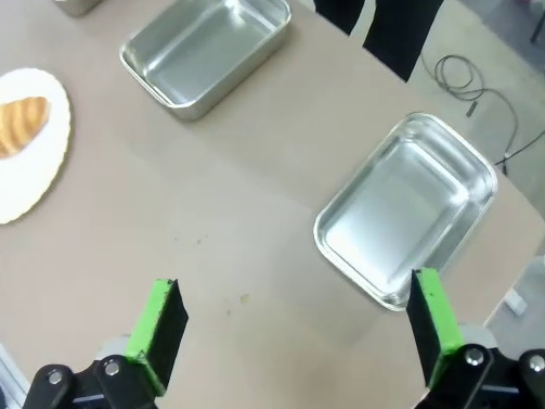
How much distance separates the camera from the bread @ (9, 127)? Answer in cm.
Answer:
approx. 41.0 centimetres
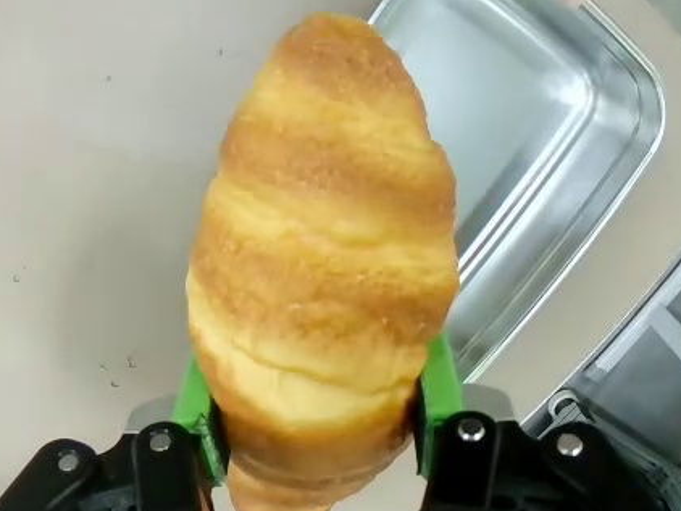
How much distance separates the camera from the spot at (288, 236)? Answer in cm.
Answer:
approx. 10.5 centimetres
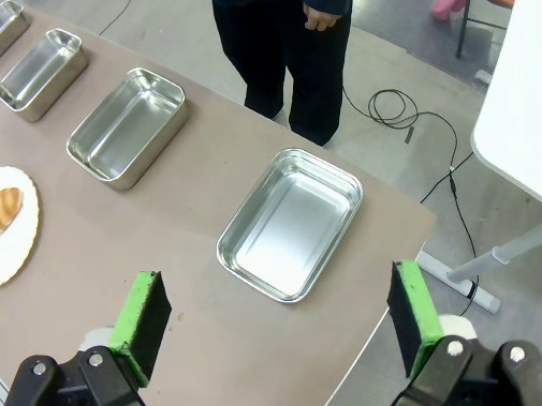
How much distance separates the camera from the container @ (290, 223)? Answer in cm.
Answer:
approx. 53.0 centimetres
